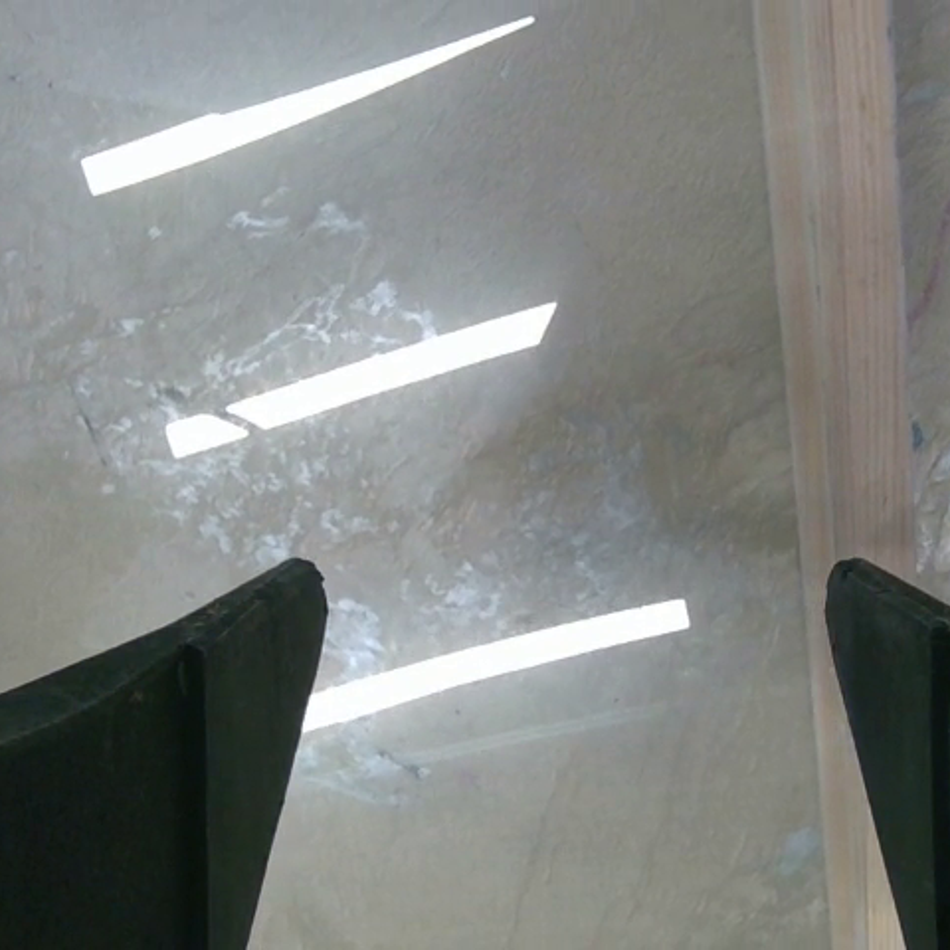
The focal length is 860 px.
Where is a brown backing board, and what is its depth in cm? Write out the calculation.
Pixel: (844, 236)
Endpoints: (797, 477), (909, 467)
Size in pixels = sqrt((909 - 797)^2 + (477 - 467)^2) = 112 px
True size ≈ 2.3 cm
Depth = focal length * true size / size in pixels = 860 * 2.3 / 112 = 17.7 cm
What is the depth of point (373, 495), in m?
0.19
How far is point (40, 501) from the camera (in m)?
0.21
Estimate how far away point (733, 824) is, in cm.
21.0
